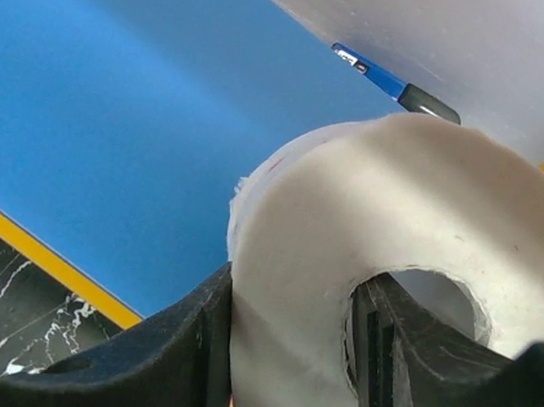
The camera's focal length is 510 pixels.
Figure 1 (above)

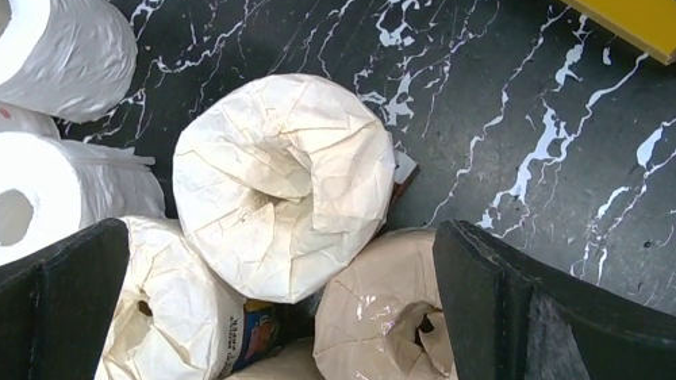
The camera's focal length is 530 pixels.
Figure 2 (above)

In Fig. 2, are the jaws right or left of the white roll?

right

